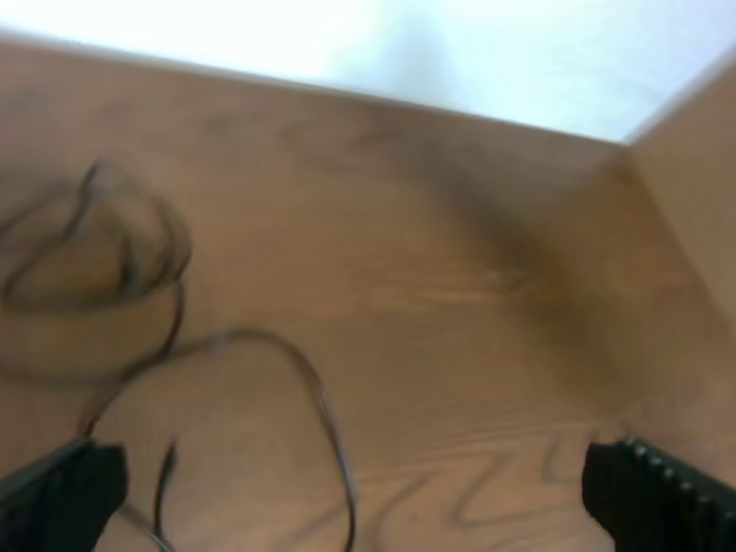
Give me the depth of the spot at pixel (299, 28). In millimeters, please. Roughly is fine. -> 622mm
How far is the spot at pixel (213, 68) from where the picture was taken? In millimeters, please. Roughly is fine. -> 618mm
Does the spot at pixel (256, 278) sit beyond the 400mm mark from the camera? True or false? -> True
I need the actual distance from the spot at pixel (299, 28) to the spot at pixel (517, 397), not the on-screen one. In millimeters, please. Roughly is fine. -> 527mm
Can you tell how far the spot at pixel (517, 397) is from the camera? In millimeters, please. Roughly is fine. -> 595mm
